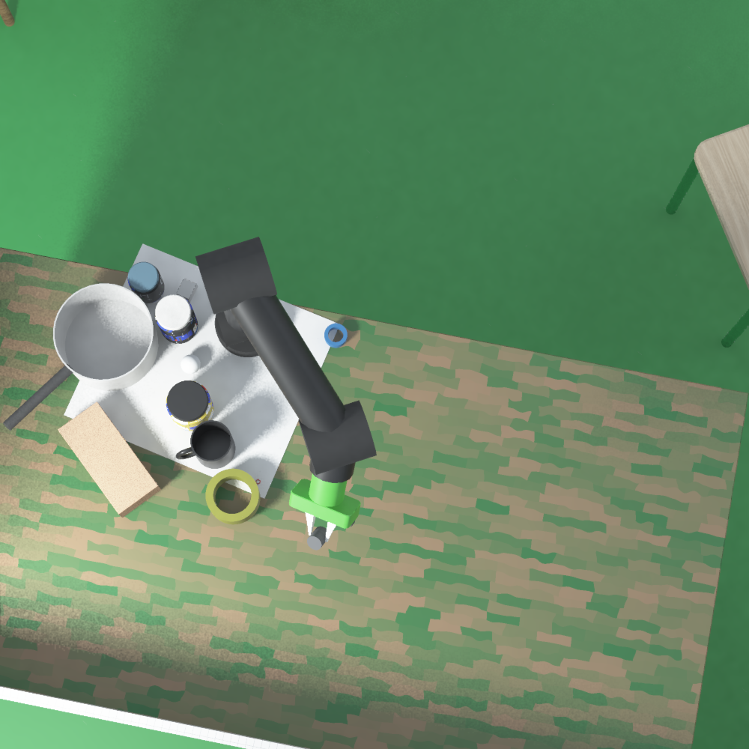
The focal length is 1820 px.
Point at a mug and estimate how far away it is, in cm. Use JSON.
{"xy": [210, 445], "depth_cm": 368.6}
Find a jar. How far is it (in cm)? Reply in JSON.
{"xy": [176, 319], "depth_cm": 361.2}
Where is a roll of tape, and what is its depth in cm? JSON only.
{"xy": [333, 327], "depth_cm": 372.5}
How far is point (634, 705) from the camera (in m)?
3.590
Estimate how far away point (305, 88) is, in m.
4.822
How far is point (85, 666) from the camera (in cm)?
360.1
